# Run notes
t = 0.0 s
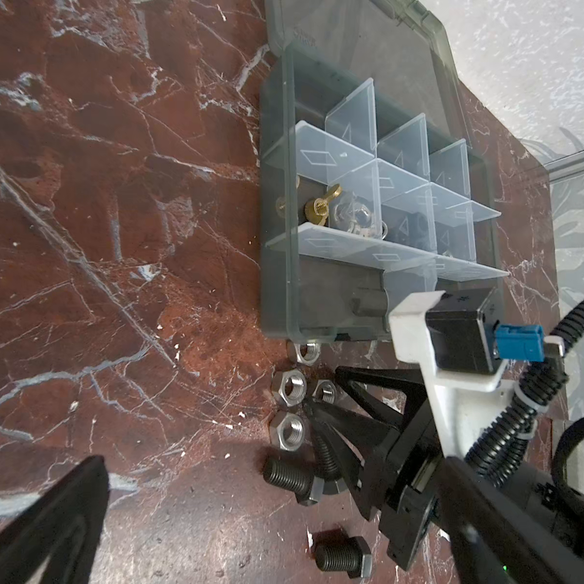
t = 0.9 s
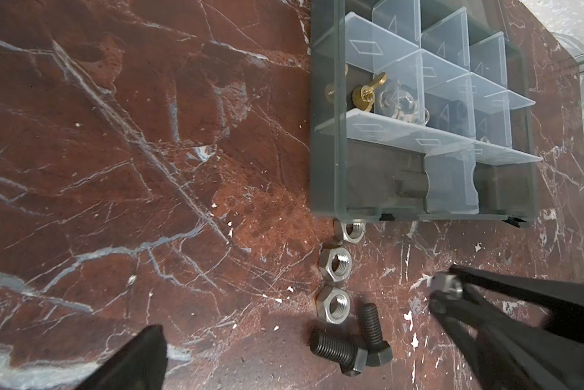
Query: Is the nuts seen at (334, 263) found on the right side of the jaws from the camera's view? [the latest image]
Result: yep
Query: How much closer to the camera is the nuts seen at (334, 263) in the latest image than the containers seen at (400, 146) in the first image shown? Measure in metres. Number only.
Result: 0.068
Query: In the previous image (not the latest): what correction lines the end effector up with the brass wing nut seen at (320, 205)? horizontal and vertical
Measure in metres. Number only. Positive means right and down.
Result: +0.041, -0.024
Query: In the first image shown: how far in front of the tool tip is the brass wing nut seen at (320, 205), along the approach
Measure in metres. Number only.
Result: 0.215
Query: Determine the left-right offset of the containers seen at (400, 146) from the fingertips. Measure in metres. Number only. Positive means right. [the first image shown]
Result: +0.124
